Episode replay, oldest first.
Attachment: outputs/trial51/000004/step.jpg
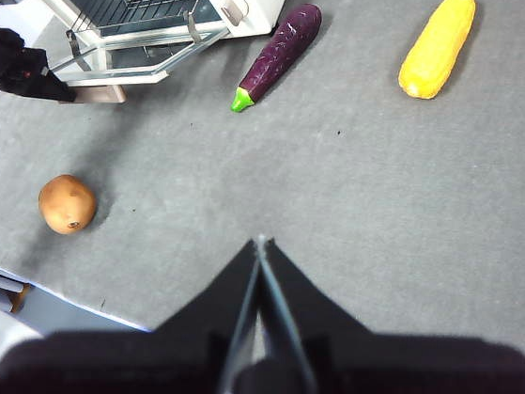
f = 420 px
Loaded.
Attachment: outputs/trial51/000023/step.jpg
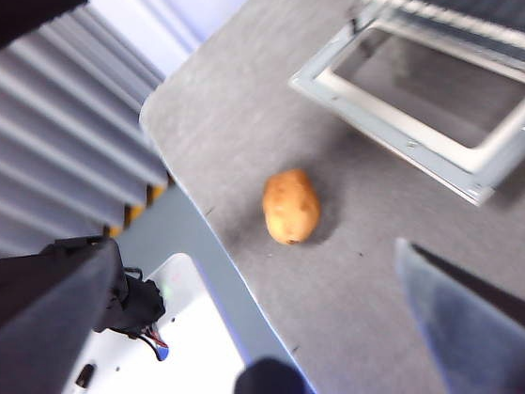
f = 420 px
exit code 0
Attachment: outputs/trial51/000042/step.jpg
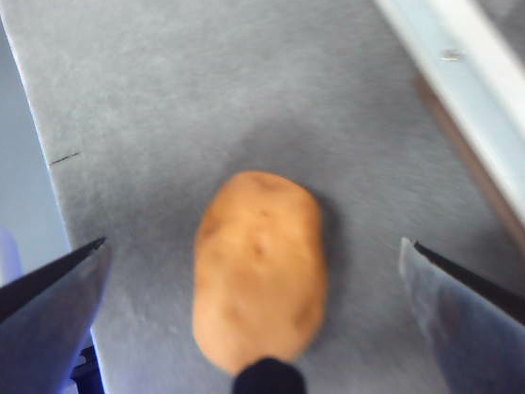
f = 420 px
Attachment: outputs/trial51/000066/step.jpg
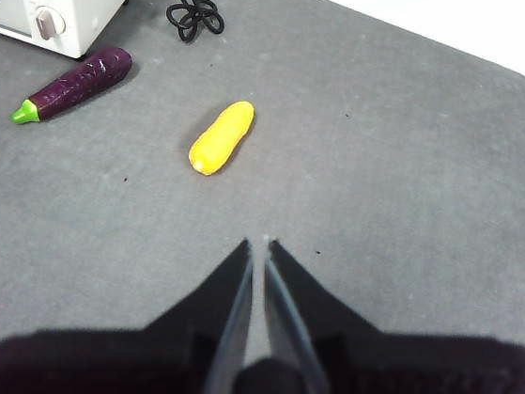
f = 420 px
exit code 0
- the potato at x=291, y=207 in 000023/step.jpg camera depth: 46 cm.
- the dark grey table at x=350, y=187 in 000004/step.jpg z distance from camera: 42 cm.
